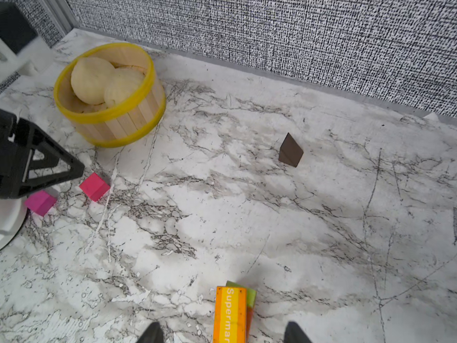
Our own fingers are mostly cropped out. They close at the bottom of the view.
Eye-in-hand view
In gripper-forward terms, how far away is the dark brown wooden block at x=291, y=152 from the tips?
The dark brown wooden block at x=291, y=152: 263 millimeters.

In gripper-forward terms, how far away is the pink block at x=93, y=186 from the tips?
The pink block at x=93, y=186: 260 millimeters.

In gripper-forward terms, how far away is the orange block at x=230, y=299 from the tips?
The orange block at x=230, y=299: 94 millimeters.

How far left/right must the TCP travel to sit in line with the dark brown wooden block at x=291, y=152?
98 millimeters to the right or so.

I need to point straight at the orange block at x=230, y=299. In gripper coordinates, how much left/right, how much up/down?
Shift 8 millimeters to the right and 85 millimeters down.

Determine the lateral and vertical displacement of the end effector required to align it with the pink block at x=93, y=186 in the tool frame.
Aligning the claw with the pink block at x=93, y=186 in the gripper frame takes 187 millimeters to the left and 51 millimeters down.

